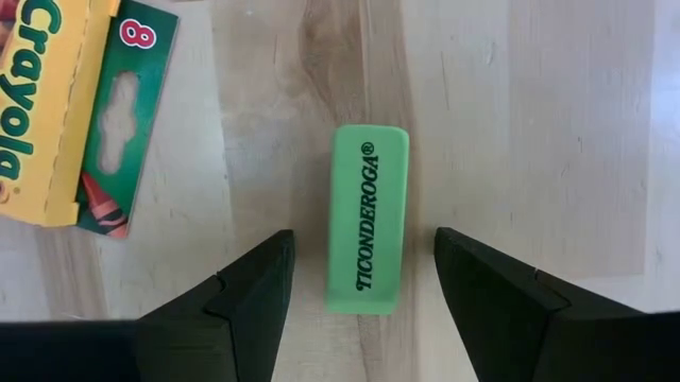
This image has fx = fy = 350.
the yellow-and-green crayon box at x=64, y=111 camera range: 9.4 centimetres
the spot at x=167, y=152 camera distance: 10.5 centimetres
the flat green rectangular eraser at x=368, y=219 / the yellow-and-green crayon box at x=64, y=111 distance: 8.9 centimetres
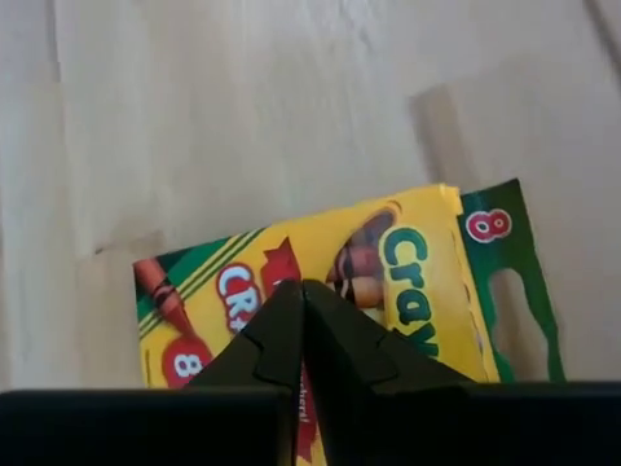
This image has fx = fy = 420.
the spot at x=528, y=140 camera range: 10.0 centimetres
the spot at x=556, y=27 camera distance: 10.0 centimetres
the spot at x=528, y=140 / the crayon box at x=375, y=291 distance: 4.9 centimetres
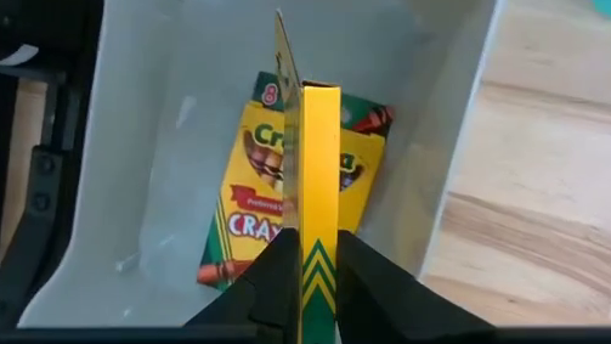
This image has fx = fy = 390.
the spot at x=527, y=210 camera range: 20.0 centimetres
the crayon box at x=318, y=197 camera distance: 9.1 centimetres
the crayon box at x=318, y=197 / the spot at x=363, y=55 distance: 12.5 centimetres
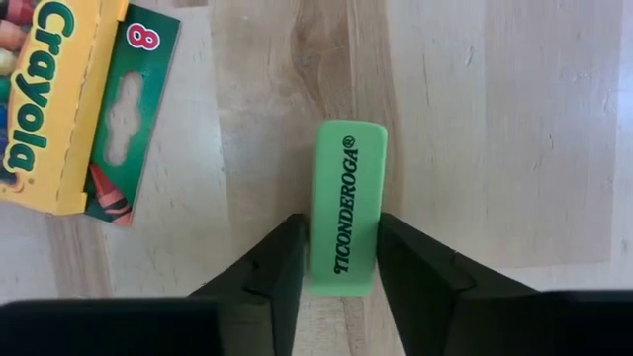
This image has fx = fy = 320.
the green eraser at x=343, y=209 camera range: 9.9 centimetres
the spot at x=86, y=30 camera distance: 9.3 centimetres
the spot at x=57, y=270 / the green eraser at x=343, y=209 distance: 10.1 centimetres
